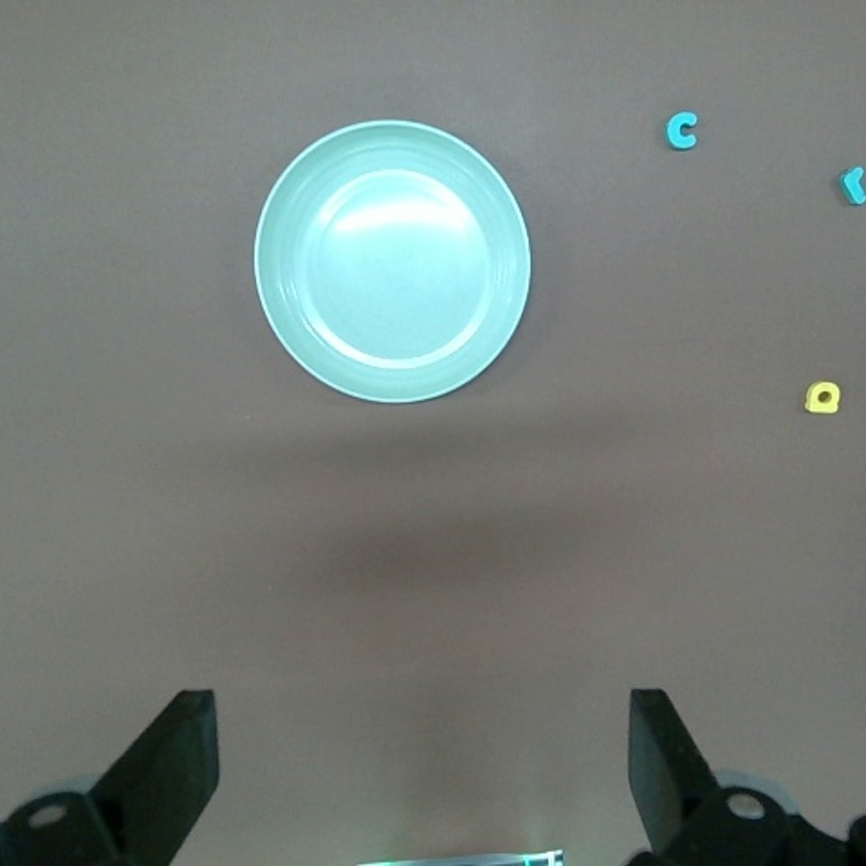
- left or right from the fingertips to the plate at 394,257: Left
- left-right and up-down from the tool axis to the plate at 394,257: 4.6 centimeters to the left and 16.6 centimeters up
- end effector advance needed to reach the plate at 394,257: 36.8 centimeters
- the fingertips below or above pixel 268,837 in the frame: Above
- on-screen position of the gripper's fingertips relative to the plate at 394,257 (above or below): Below
